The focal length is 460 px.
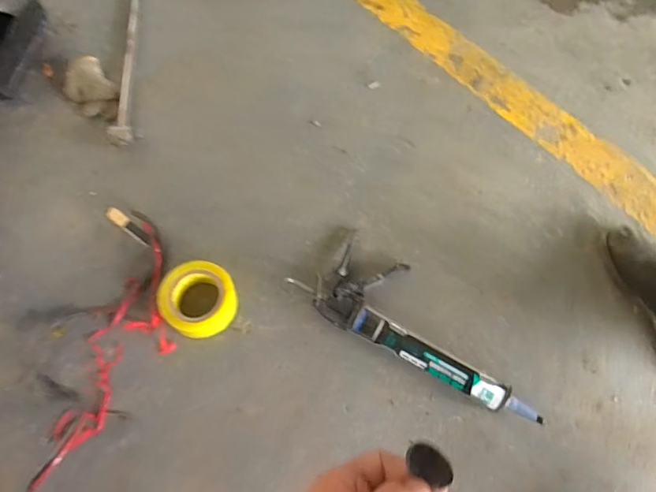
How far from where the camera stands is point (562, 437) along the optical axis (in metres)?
0.696

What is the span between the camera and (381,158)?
34.90 inches

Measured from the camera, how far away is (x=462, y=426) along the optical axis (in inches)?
26.49

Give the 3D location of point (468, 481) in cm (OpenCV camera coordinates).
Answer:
(20.2, 33.8, 65.8)

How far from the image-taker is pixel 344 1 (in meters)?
1.063

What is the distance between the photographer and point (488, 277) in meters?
0.792

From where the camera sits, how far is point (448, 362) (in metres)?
0.696

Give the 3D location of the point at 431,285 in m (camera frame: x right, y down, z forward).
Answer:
(0.177, 0.067, 0.780)

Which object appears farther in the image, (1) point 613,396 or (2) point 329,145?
(2) point 329,145

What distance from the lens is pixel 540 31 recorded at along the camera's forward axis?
40.80 inches

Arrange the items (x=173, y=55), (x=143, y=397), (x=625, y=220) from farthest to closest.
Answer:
(x=173, y=55), (x=625, y=220), (x=143, y=397)

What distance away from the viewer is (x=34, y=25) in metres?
0.915

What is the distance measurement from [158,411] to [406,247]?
47.9cm

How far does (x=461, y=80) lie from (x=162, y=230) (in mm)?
684

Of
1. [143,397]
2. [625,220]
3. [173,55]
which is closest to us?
[143,397]

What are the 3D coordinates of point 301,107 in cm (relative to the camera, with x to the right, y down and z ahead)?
(-5.4, -28.5, 94.3)

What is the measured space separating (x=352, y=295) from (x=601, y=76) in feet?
2.444

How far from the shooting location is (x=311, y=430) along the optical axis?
0.702m

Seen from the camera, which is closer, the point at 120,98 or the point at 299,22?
the point at 120,98

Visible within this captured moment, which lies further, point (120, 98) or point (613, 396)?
point (120, 98)

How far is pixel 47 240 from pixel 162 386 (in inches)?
12.93

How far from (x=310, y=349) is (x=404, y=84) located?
0.594 meters

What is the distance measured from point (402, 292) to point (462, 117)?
39.9cm
